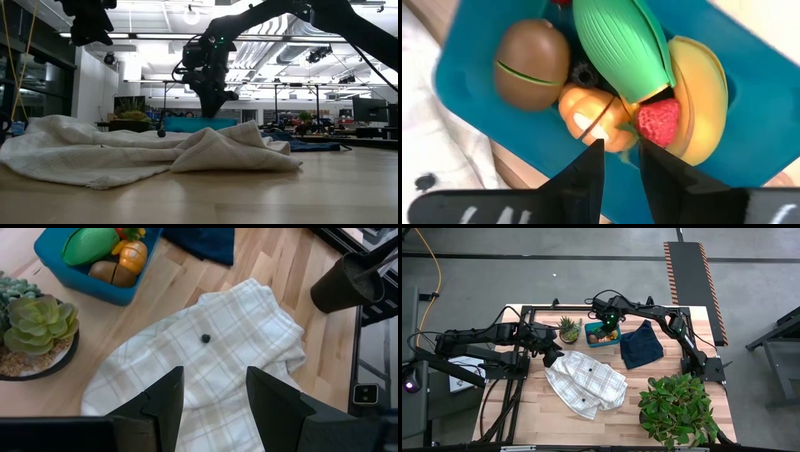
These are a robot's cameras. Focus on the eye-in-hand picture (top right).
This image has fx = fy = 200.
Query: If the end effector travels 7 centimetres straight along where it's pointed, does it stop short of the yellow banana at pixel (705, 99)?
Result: no
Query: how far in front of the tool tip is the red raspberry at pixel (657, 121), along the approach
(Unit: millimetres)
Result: Around 27 millimetres to go.
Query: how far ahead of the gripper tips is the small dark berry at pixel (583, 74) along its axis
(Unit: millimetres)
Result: 52 millimetres forward.
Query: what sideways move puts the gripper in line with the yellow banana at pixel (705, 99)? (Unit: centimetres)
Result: Close to 5 centimetres to the right.
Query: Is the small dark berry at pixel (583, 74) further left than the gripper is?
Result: yes
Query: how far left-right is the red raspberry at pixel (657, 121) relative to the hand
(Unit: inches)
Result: From here, 1 inch to the right.
